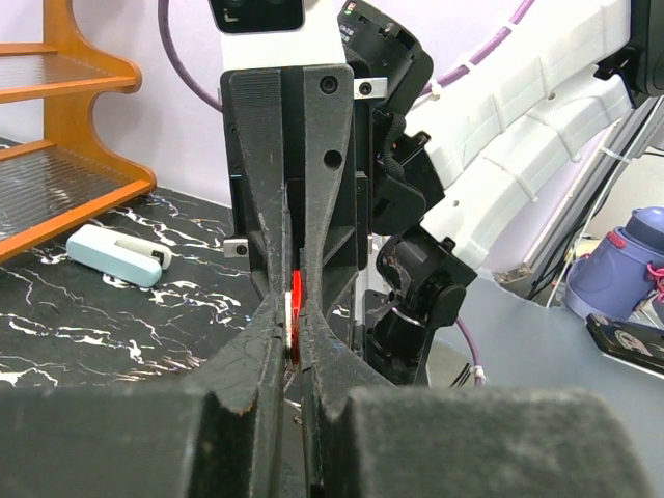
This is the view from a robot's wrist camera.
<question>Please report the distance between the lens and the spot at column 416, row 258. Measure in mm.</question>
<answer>427 mm</answer>
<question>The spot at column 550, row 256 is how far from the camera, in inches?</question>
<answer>28.9 in</answer>
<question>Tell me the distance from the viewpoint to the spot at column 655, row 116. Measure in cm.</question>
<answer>62.1 cm</answer>
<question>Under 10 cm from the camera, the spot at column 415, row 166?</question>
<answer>no</answer>
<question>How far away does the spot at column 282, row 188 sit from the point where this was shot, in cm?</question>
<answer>18.6 cm</answer>
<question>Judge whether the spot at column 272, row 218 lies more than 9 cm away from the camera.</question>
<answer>yes</answer>
